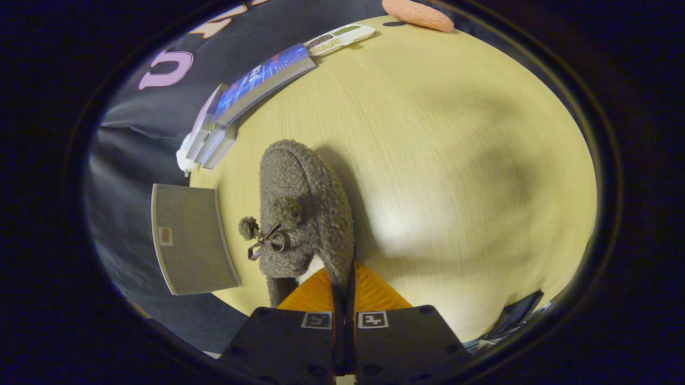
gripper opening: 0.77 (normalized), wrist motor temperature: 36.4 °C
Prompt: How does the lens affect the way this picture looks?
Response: It gives a curved fisheye view, with a dark rounded border around the scene.

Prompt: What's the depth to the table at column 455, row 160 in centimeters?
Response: Looks like 13.7 cm.

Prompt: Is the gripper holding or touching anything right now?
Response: Yes, its jaws appear to be gripping the back end of a fuzzy grey-brown shoe.

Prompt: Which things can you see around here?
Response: I can see a fuzzy shoe with pom-poms, a light wooden table, a grey box-like object, some book-like items with a blue cover, a pinkish-orange object at the far edge, and a dark backdrop with large letters.

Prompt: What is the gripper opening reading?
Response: The gripper opening reads 0.77 (normalized).

